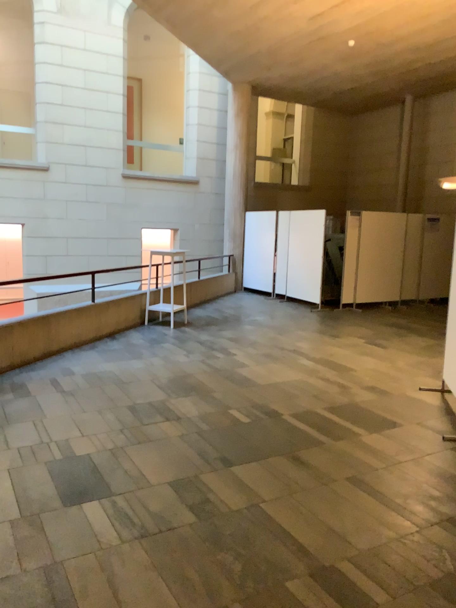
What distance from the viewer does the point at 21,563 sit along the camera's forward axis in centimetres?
231

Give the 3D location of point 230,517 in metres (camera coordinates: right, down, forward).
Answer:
(0.02, 1.19, 2.73)

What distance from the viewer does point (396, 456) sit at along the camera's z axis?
3.54 metres

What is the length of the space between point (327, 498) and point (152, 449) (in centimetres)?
126

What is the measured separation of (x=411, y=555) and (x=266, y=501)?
0.81 meters

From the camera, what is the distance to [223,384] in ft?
16.3

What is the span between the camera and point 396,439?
381 cm

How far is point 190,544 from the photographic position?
2.50 meters

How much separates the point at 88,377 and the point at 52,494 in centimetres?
214

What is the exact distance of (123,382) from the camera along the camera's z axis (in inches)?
193

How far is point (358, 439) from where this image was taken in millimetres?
3793

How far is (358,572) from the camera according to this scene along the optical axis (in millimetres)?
2342

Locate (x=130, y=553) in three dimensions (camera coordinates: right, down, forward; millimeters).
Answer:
(-460, 1222, 2412)

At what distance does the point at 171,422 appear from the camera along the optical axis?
4008mm

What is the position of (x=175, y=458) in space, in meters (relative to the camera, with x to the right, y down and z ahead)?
(-0.35, 1.08, 3.40)

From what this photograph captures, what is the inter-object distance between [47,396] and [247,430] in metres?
1.80
